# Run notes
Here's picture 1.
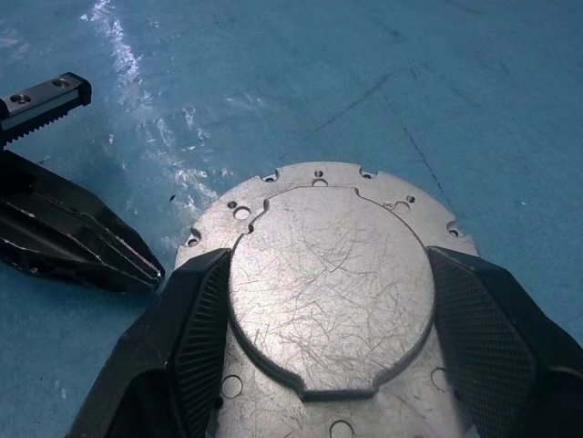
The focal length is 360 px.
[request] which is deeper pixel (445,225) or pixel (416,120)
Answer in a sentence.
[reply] Pixel (416,120) is deeper.
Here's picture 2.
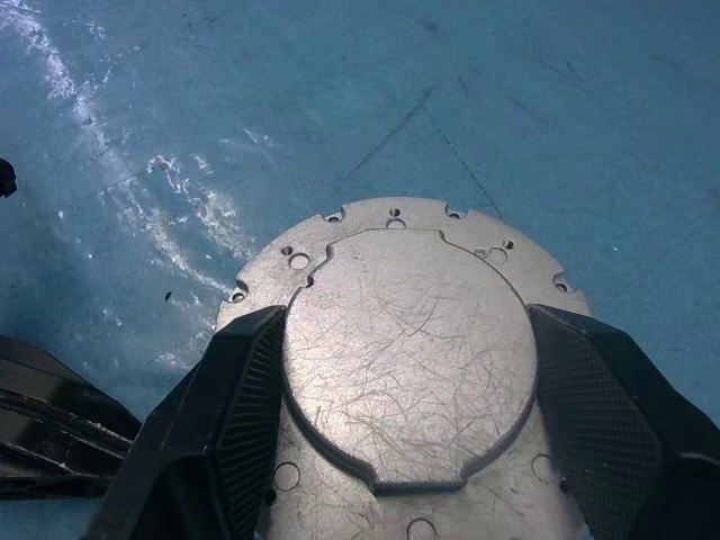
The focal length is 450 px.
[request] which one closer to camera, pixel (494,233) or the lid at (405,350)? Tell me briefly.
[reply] The lid at (405,350), it seems.
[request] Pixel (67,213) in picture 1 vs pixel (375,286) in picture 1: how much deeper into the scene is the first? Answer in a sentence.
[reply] My estimate is 2.7 centimeters.
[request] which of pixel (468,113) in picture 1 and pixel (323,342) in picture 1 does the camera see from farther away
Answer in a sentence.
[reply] It's pixel (468,113) in picture 1.
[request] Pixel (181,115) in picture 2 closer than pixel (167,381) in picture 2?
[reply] no
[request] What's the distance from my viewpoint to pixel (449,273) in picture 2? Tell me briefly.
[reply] About 10.6 centimeters.
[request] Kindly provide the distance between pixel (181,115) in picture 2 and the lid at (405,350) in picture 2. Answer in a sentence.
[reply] The distance is about 14.3 centimeters.
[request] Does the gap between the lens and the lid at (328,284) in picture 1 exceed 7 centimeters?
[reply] yes
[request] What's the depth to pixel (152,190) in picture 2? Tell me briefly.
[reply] 16.3 centimeters or so.
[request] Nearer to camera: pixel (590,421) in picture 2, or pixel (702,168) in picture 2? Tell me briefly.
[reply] pixel (590,421) in picture 2
